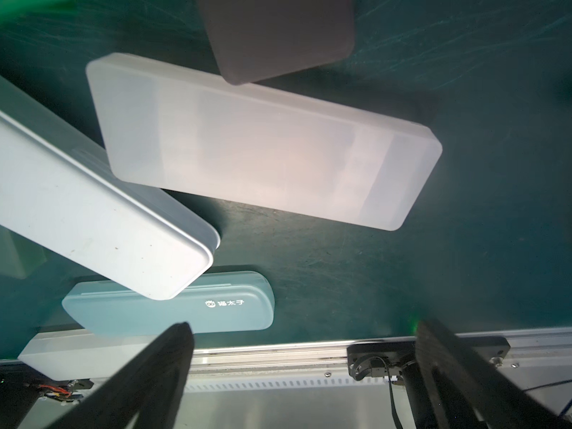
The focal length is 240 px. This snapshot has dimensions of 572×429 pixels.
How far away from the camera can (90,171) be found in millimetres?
155

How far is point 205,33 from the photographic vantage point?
0.129 meters

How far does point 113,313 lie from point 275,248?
0.623ft

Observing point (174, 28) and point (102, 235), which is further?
point (102, 235)

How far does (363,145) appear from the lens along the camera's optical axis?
138 mm

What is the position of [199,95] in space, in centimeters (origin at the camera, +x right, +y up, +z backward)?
(-4.5, 5.9, -12.8)

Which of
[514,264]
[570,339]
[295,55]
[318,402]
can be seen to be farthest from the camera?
[318,402]

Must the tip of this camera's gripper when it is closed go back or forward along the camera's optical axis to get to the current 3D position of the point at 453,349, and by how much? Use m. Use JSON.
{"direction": "back", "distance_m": 0.021}

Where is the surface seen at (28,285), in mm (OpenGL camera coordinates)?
(-271, -69, -274)

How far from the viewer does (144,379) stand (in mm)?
74

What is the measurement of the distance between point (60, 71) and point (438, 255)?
304mm

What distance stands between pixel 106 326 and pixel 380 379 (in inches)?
14.79

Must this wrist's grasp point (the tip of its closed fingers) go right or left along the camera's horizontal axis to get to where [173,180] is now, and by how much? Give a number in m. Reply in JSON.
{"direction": "left", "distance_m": 0.078}

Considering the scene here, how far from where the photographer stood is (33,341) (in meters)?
0.330

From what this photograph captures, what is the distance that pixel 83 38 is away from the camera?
13.5 cm

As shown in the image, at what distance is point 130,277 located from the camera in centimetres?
21.1

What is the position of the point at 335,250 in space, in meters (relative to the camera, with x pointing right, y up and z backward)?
(0.046, -0.030, -0.219)

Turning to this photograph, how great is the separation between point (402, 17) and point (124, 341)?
1.275ft

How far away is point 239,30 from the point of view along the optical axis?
106mm

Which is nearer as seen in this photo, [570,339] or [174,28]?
[174,28]

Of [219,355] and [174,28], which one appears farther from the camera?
[219,355]

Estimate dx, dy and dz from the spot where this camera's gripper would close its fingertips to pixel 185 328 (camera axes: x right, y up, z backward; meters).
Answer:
(-0.046, 0.005, -0.003)

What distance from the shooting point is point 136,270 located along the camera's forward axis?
205 mm

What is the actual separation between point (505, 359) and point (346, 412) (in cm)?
28.5

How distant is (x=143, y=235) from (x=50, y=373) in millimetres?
328

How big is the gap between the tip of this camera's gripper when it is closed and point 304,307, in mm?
184

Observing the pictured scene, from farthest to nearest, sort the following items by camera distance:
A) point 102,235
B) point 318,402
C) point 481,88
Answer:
point 318,402 → point 102,235 → point 481,88
